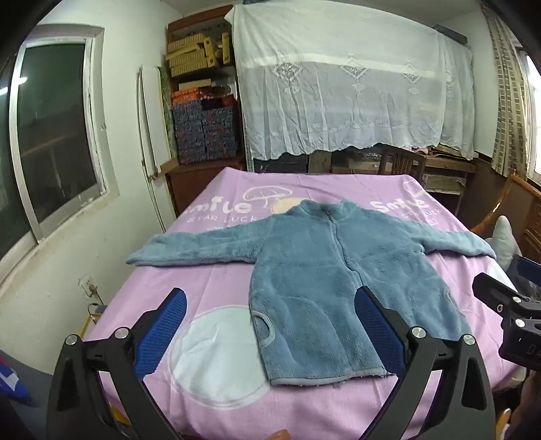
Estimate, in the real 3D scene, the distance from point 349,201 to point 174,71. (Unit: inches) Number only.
62.5

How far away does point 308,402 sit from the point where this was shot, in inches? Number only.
6.5

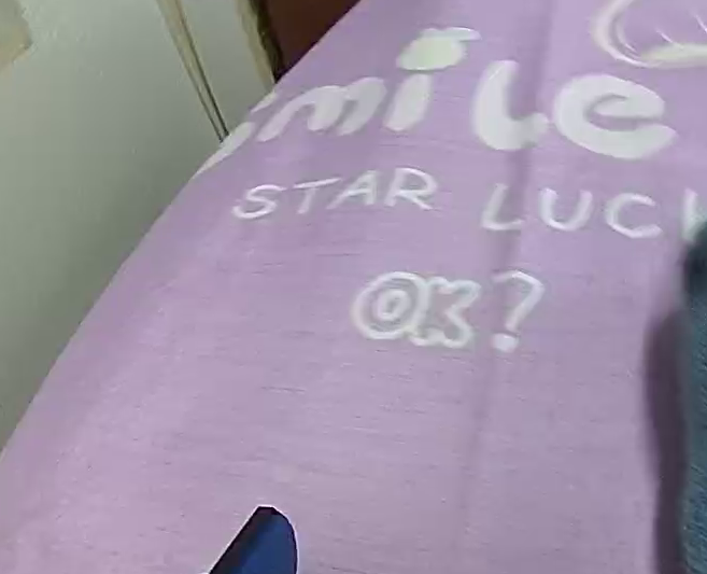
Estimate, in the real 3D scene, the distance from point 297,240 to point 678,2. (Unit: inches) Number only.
10.5

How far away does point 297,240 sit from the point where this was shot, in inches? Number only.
9.6

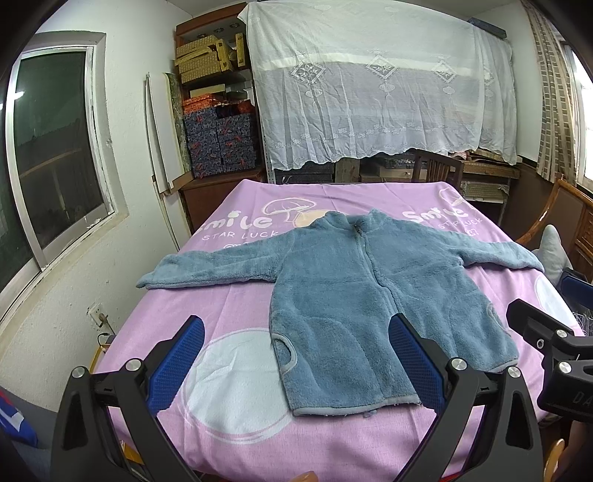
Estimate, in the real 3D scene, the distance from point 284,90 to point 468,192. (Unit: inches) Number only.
53.5

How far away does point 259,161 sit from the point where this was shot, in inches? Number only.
57.7

